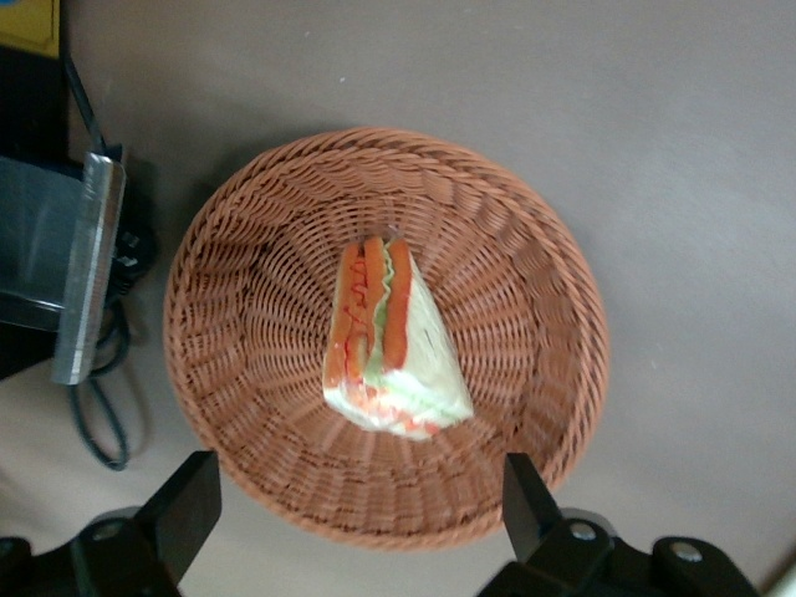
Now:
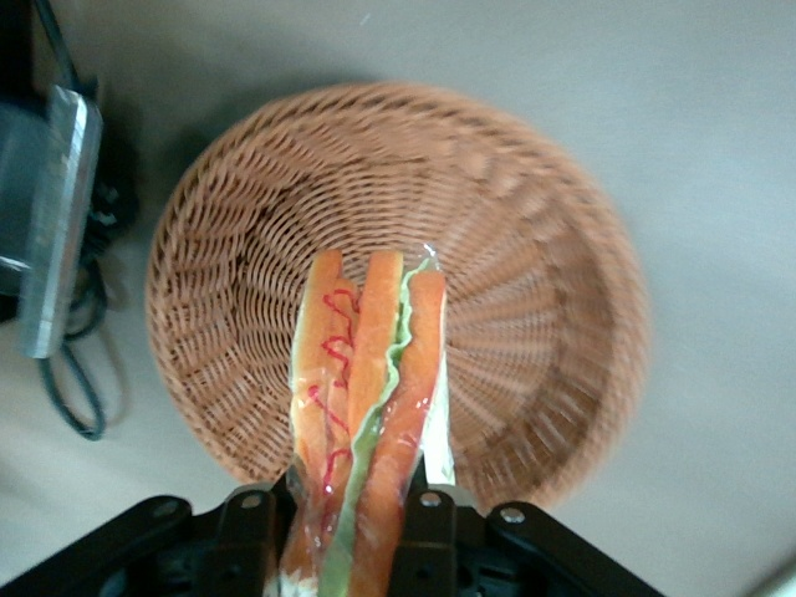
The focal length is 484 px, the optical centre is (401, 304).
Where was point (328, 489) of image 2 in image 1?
moved
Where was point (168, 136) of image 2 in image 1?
[181, 188]
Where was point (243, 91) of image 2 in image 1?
[242, 146]
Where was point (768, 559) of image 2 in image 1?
[767, 552]
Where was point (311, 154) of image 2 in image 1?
[302, 193]
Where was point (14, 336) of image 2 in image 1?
[48, 376]
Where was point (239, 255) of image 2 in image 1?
[245, 287]
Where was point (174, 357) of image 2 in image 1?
[190, 381]
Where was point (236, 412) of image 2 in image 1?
[247, 431]
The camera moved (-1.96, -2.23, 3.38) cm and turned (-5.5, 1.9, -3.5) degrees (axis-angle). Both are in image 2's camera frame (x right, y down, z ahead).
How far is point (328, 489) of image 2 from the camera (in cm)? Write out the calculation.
Same point in image 1: it moved, so can't triangulate
Depth ≈ 12.3 cm
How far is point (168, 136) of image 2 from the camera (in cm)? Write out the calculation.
Same point in image 1: (181, 188)
Lens distortion: small
Without the rotation = (181, 188) rotated by (5.5, -1.9, 3.5) degrees = (164, 121)
Shift in y = 121 - 136 = -15 px
Pixels from centre = 121 - 304 = -183 px
Depth = (focal length * move down - pixels from centre * move ahead) / shift = (484 * (-2.23) - (-183) * 3.38) / (-15) = (-1079.32 - (-618.54)) / (-15) = -460.78 / (-15) = 30.7 cm
